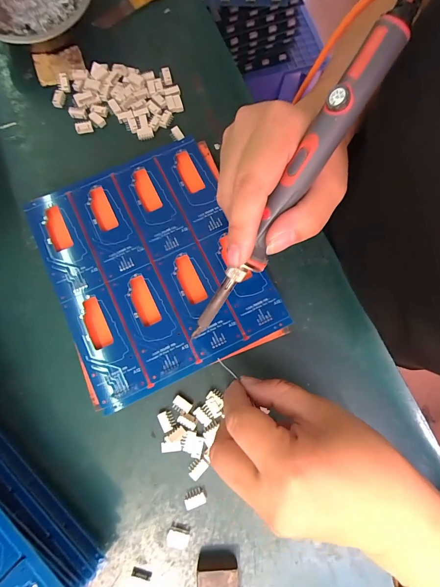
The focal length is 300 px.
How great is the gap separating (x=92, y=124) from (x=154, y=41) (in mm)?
119

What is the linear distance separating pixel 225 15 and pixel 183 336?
64.7cm

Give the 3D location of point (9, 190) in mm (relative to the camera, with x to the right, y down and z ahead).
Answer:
(-200, -97, 289)

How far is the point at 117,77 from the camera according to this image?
30.5cm

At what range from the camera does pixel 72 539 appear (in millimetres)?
211

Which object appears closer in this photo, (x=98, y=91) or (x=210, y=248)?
(x=210, y=248)

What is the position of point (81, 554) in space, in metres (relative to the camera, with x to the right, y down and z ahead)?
(-0.094, 0.176, 0.205)

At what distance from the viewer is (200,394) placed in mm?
252

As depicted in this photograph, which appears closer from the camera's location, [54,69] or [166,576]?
[166,576]

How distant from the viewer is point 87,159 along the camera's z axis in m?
0.30

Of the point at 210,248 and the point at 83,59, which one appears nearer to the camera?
the point at 210,248

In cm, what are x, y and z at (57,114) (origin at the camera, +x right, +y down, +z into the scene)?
(-16.2, -17.8, 30.3)

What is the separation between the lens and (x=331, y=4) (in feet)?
4.81

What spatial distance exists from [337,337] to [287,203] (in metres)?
0.14

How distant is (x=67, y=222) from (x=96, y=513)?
233 mm

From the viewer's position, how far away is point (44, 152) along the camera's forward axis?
29.8cm

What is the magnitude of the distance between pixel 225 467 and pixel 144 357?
3.96 inches

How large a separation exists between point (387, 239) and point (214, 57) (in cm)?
26.5

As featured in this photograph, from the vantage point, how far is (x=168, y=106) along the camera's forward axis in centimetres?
30.3

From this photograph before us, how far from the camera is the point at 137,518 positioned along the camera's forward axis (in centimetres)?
23.4

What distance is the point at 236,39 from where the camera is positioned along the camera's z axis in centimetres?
61.0

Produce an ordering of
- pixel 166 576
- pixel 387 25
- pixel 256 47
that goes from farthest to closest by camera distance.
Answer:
pixel 256 47, pixel 166 576, pixel 387 25

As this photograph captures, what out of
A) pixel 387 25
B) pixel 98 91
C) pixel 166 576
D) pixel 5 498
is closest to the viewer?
pixel 387 25
